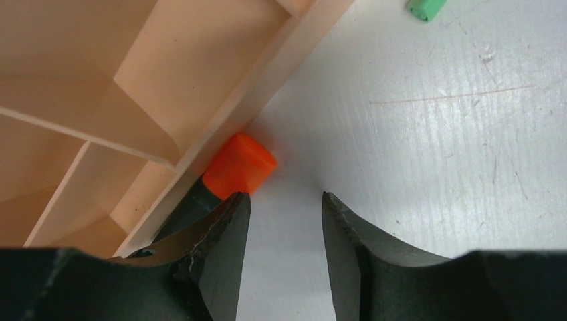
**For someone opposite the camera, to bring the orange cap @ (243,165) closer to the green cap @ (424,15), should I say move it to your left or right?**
left

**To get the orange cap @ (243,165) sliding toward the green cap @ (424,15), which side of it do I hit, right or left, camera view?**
left

